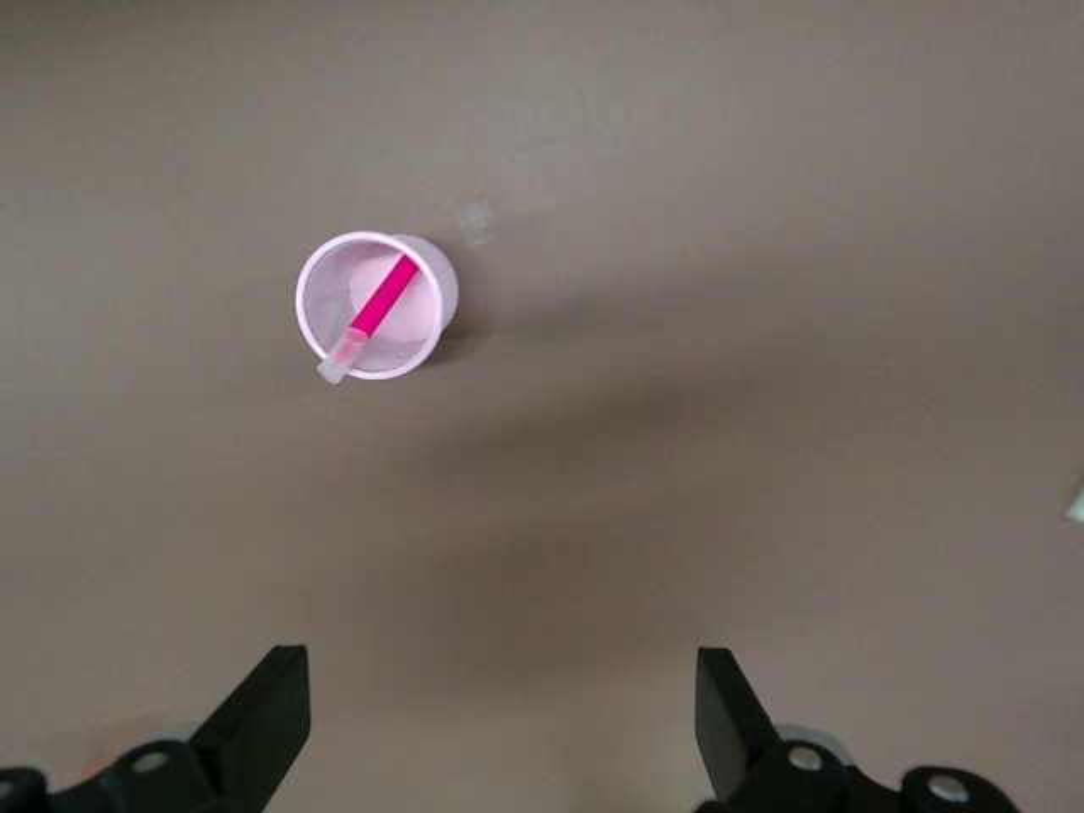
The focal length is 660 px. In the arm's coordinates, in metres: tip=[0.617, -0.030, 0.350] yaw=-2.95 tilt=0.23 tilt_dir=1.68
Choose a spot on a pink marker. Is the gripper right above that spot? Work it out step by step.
Pink marker: at (332, 368)
Where the gripper would land: (541, 348)
Offset right in the picture: about -0.121 m
Offset up in the picture: about 0.015 m (measured in the arm's xy plane; from this camera angle, the point appears below the landing spot)
Picture right, in the arm's axes = (cos(yaw), sin(yaw)) = (cos(-2.95), sin(-2.95)) = (-0.982, -0.190)
Picture up, in the arm's axes = (-sin(yaw), cos(yaw)) = (0.190, -0.982)
Move = offset right * picture right + offset up * picture up = -0.121 * (-0.982, -0.190) + 0.015 * (0.190, -0.982) = (0.122, 0.008) m
New position = tip + move = (0.617, -0.030) + (0.122, 0.008) = (0.739, -0.022) m
Length of the move = sqrt(0.122^2 + 0.008^2) = 0.122 m
Lined up (within 0.02 m)? 0.122 >= 0.02, so no
